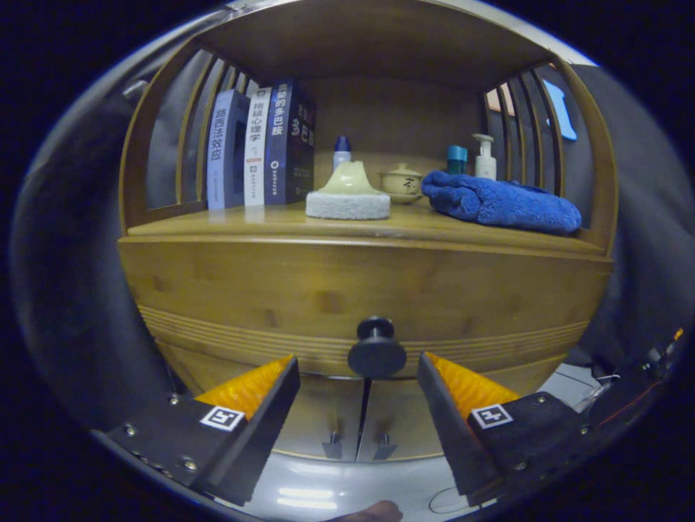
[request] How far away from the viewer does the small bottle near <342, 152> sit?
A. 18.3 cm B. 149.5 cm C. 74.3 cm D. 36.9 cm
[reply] D
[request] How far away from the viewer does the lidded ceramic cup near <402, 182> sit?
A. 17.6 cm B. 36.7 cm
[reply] B
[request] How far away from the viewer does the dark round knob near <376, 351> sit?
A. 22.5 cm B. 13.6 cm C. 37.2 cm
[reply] B
